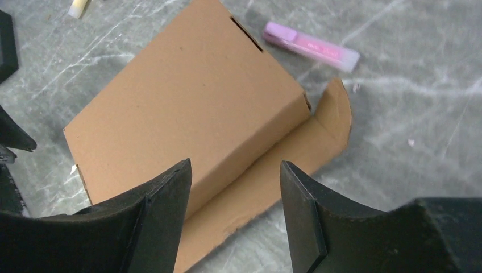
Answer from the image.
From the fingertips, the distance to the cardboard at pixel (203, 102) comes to 0.124 meters.
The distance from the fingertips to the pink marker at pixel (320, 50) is 0.190 meters.
